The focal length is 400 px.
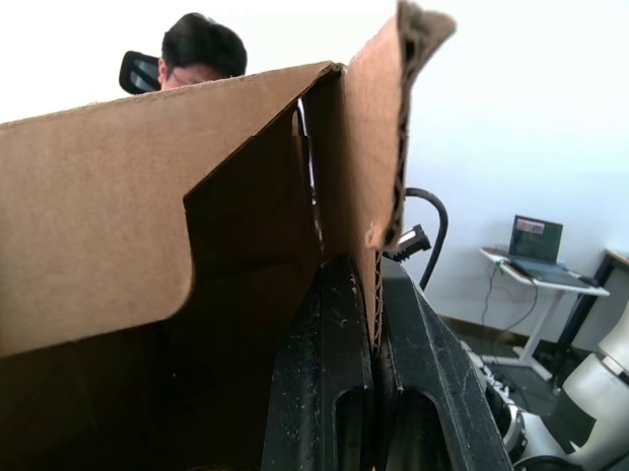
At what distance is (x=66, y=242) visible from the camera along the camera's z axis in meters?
0.069

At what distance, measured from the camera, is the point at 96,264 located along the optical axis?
0.070 metres

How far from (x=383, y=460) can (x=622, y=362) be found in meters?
0.345

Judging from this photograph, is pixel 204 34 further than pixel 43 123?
Yes

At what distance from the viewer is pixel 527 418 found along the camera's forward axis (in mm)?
341

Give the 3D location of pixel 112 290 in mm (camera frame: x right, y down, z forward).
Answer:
(-36, 10, 70)

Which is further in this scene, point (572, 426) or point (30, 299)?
point (572, 426)

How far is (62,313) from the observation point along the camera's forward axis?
73mm

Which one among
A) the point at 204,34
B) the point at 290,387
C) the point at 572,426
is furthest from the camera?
the point at 204,34

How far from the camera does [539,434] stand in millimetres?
335

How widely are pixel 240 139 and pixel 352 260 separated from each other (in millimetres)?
31

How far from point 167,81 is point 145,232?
96.0 centimetres

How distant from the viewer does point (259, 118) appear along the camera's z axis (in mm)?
69

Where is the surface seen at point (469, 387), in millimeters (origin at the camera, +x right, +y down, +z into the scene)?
(24, 24, 62)

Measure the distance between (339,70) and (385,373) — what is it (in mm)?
53

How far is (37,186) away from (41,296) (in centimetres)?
2.1

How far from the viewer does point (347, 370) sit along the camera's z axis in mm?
62

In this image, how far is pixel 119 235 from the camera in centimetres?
6.9

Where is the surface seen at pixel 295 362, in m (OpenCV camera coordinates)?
(-0.003, 0.020, 0.065)

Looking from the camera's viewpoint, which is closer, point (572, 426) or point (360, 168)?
point (360, 168)

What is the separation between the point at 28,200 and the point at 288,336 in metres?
0.051

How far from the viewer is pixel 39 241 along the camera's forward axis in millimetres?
70

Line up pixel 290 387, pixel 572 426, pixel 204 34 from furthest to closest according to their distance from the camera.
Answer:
1. pixel 204 34
2. pixel 572 426
3. pixel 290 387
